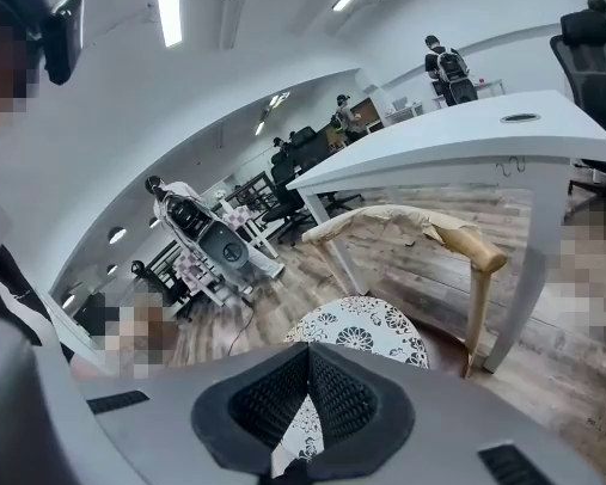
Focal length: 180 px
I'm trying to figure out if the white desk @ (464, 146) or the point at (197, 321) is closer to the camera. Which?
The white desk @ (464, 146)

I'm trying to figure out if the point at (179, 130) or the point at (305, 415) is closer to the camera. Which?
The point at (305, 415)

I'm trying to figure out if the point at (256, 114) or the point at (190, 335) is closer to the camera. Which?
The point at (190, 335)

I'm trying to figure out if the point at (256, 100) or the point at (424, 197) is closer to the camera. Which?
The point at (424, 197)

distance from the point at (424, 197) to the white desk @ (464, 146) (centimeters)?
Roughly 167cm

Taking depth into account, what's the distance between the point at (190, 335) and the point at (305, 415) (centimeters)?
Roughly 227cm

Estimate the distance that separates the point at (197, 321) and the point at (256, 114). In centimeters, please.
Roughly 614cm

